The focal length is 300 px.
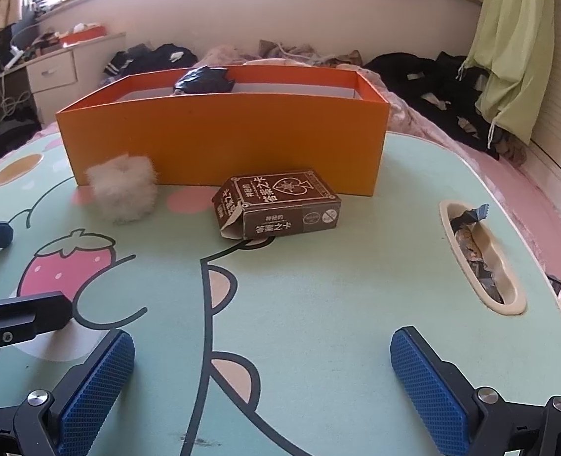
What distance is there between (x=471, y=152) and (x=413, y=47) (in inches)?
25.20

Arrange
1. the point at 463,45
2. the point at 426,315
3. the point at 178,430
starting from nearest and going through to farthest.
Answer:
the point at 178,430 < the point at 426,315 < the point at 463,45

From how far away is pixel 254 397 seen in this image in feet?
0.314

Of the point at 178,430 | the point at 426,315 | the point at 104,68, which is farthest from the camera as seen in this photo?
the point at 104,68

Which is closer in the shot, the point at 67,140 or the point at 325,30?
the point at 67,140

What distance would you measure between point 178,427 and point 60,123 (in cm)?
22.5

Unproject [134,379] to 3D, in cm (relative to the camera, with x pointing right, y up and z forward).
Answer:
(-5.6, -5.8, 9.7)

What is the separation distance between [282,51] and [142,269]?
1.273 meters

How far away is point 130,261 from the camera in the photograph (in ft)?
0.490

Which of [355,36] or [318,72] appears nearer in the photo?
[318,72]

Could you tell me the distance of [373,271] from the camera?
148 mm

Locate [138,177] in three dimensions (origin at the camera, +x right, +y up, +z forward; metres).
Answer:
(-0.087, 0.032, 0.171)

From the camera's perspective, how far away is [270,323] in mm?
123

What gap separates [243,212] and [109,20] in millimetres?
1778

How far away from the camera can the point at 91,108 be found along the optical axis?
0.173 metres

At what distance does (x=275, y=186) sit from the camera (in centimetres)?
17.0

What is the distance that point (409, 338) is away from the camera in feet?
0.317

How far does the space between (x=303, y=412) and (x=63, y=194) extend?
0.242 meters

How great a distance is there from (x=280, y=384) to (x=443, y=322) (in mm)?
80

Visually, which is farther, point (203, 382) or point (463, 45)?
point (463, 45)

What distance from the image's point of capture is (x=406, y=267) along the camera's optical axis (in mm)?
151

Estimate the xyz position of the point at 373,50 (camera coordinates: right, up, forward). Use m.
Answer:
(0.427, 0.803, 1.163)

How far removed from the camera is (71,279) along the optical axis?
0.445 ft
